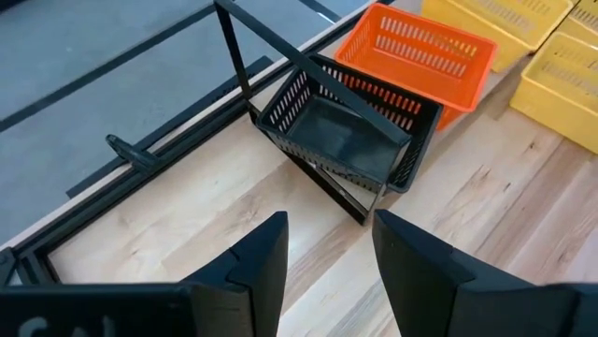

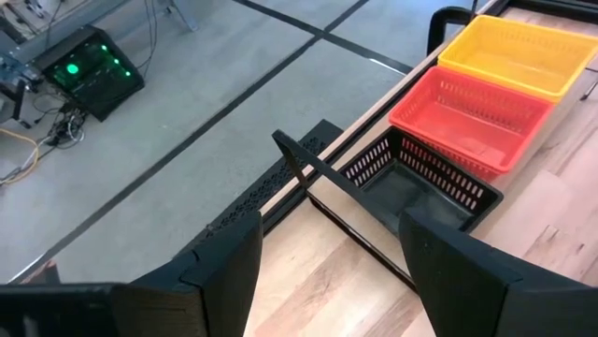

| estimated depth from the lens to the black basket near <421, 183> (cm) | 41 |
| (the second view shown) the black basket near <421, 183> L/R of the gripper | right |
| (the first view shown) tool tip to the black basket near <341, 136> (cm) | 26 |
